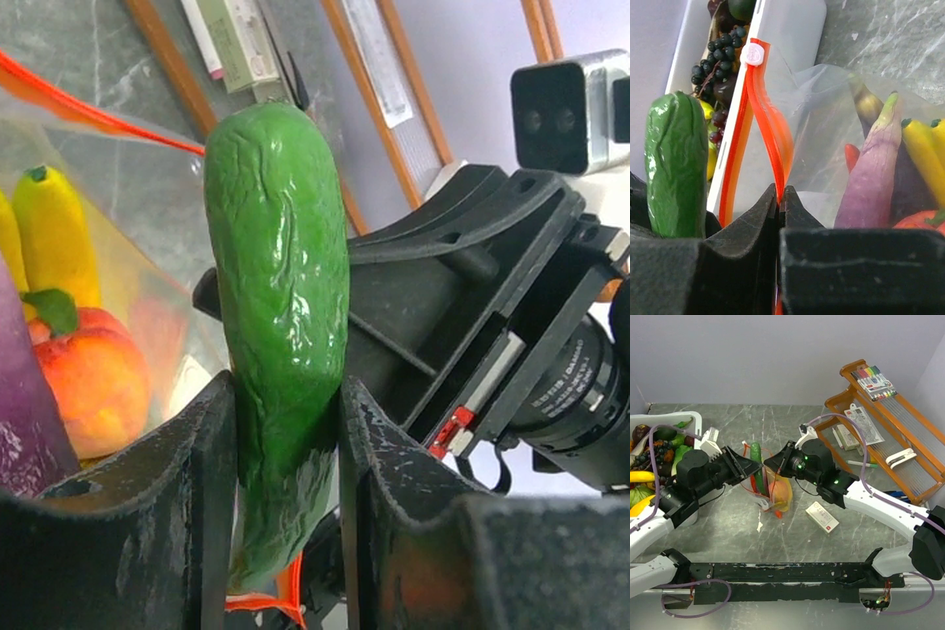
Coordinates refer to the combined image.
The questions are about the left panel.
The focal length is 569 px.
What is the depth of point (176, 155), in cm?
50.2
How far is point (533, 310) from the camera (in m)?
0.192
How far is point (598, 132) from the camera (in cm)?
20.5
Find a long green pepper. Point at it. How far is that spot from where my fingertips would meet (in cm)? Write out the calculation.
Where the fingertips would meet: pixel (291, 385), depth ~ 14.9 cm
Long green pepper: pixel (274, 301), depth ~ 11.8 cm
Forward = object depth - fingertip depth = 11.8 - 14.9 = -3.1 cm
Right of the fingertips ~ -0.2 cm
Down from the fingertips ~ -2.1 cm
Straight-line distance = sqrt(forward**2 + right**2 + down**2) = sqrt((-3.1)**2 + (-0.2)**2 + (-2.1)**2) = 3.7 cm
